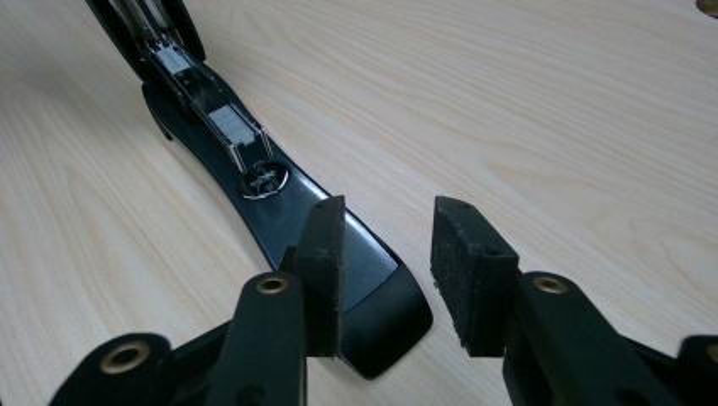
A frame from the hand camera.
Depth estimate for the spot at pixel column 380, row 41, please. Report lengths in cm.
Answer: 29.2 centimetres
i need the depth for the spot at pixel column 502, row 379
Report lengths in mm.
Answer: 145 millimetres
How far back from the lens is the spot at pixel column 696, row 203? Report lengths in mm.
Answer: 188 millimetres
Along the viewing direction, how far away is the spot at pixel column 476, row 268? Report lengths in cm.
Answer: 7.4 centimetres
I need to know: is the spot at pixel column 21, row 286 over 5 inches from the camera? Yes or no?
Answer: yes
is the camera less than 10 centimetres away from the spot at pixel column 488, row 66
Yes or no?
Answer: no
